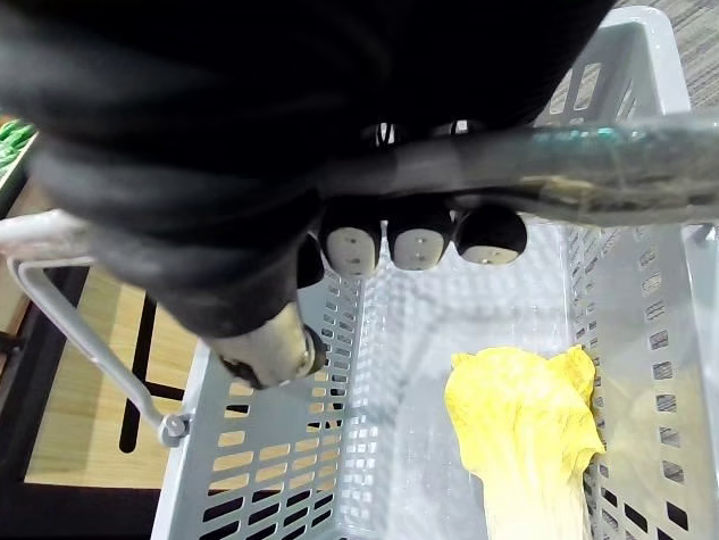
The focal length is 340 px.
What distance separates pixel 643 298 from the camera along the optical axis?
0.18 metres

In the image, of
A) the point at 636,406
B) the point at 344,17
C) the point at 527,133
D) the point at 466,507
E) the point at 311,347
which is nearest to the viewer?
the point at 344,17

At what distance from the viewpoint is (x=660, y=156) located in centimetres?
6.6

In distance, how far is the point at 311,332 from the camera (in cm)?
11.3

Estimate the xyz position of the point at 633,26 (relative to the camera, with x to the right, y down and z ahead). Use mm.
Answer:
(143, -127, 184)

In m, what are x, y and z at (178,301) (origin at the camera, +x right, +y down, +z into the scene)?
(-0.035, 0.006, 0.065)

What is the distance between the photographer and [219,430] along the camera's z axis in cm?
20.7

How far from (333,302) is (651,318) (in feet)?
0.77

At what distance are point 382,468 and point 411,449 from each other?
0.03 meters

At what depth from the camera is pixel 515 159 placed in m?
0.07

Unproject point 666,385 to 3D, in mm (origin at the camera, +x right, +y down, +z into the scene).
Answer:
(139, 53, 156)

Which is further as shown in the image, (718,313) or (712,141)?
(718,313)

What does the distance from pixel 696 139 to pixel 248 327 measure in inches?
3.72

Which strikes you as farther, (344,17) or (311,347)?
(311,347)

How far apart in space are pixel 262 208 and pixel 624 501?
257mm

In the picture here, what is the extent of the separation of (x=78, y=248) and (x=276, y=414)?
201mm

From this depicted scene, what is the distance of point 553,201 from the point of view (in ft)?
0.25

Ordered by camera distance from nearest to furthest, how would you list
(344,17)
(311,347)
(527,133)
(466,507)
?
(344,17) → (527,133) → (311,347) → (466,507)

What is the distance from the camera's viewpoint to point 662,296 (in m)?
0.16

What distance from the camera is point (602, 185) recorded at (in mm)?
70

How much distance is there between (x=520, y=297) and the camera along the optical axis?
1.029 ft

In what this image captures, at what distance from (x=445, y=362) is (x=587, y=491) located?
0.14 m

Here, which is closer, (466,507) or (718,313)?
(718,313)
